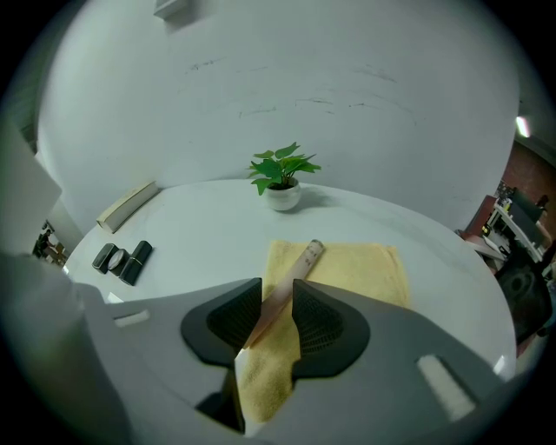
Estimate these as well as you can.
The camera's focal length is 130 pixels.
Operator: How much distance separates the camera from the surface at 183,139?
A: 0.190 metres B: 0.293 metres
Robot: B
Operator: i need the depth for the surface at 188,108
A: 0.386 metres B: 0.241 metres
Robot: B
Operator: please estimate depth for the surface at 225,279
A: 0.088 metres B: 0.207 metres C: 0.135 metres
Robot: C
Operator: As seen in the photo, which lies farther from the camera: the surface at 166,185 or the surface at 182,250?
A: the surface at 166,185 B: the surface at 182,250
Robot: A
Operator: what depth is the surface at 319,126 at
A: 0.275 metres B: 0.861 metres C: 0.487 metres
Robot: A
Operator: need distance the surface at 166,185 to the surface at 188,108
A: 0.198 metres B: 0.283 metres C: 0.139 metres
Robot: B
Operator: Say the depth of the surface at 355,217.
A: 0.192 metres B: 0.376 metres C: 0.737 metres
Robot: A
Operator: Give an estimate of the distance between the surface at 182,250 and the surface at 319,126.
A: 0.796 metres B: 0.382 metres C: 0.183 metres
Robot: B
